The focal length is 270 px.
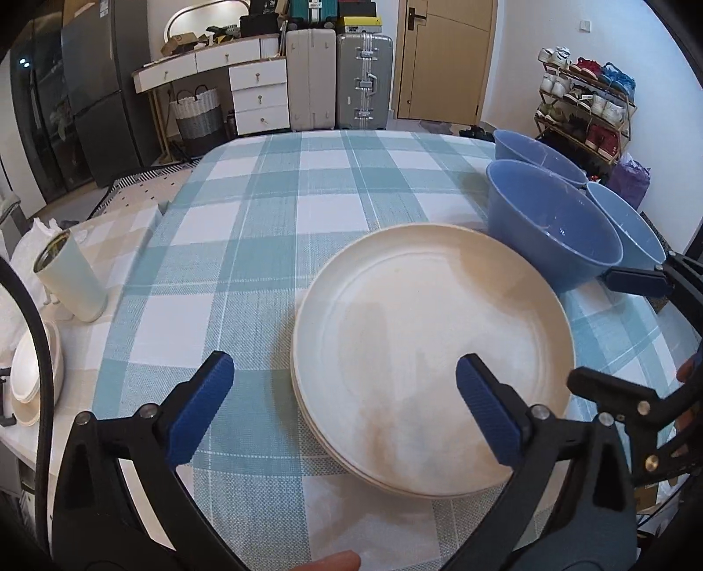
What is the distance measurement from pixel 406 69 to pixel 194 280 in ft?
9.661

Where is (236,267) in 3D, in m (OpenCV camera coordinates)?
(-0.128, -0.010, 0.302)

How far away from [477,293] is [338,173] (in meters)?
0.319

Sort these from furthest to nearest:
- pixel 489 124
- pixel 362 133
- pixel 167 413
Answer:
pixel 489 124
pixel 362 133
pixel 167 413

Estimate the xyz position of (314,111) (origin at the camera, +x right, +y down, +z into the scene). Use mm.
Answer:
(-239, -1315, 1873)

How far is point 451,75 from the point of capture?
2181mm

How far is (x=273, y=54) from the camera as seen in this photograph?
1.458m

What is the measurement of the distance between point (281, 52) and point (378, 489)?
2.317m

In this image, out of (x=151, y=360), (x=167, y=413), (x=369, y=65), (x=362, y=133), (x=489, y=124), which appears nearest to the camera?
(x=167, y=413)

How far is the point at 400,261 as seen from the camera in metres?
0.279

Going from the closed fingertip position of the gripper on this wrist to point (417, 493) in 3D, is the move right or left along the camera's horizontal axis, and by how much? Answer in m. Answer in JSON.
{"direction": "right", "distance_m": 0.044}

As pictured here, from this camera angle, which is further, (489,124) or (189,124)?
(489,124)

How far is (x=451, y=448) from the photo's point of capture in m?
0.161

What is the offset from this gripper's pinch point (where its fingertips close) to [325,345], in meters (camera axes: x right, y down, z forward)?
(-0.016, 0.025, 0.095)

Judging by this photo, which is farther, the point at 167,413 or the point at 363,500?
the point at 363,500

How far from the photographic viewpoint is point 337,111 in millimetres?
1913

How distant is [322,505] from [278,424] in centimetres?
7.7

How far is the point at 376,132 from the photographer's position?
620 millimetres

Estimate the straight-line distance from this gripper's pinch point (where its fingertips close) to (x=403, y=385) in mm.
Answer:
108

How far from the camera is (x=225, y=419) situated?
187 mm

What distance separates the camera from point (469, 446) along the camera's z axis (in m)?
0.159

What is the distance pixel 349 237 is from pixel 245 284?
0.461ft

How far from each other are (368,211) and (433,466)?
12.88 inches

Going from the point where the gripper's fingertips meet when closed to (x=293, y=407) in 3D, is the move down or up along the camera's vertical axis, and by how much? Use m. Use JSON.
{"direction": "down", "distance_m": 0.074}

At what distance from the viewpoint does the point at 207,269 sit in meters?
0.299

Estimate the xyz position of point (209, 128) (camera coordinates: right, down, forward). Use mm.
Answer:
(-1118, -1215, 1790)

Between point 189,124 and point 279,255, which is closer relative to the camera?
point 279,255
